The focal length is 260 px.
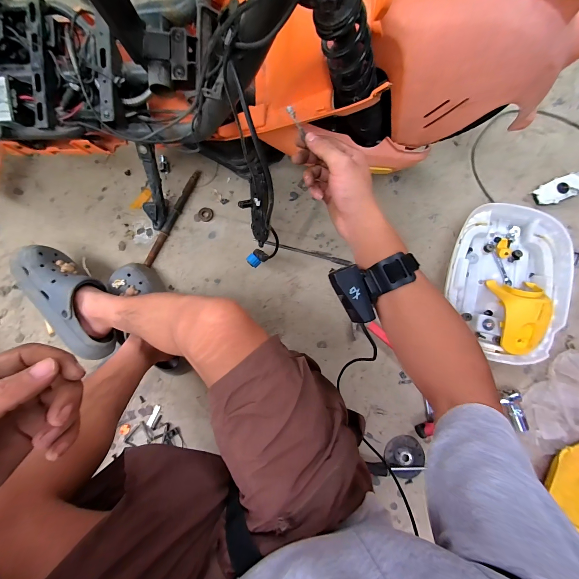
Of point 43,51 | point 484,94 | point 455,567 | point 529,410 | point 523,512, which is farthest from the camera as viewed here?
point 529,410

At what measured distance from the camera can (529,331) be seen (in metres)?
0.571

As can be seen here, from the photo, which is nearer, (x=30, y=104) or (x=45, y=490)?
(x=45, y=490)

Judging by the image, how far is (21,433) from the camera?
201 mm

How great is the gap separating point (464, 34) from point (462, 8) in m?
0.022

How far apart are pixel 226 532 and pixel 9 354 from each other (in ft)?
1.060

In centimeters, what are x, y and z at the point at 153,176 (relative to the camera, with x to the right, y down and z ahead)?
(-29.9, -24.9, 57.5)

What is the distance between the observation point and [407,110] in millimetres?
361

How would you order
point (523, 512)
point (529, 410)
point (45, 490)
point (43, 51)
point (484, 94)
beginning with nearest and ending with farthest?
point (523, 512)
point (45, 490)
point (484, 94)
point (43, 51)
point (529, 410)

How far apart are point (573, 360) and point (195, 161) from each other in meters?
1.043

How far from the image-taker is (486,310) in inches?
24.36

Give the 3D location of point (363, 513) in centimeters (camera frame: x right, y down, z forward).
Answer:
(10.1, 30.6, 35.6)

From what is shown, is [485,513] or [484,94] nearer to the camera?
[485,513]

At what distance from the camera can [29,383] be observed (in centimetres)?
17.3

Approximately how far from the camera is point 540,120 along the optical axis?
68.1cm

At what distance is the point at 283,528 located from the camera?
0.308m

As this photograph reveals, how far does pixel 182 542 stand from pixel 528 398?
74.8cm

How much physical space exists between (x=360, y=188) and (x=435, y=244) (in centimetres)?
44.4

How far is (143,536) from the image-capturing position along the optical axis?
300 mm

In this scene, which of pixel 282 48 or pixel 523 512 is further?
pixel 282 48

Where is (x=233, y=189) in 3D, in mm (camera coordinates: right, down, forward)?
(-142, -256, 665)

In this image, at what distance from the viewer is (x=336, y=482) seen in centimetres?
32.3

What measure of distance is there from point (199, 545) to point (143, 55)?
68.4 cm
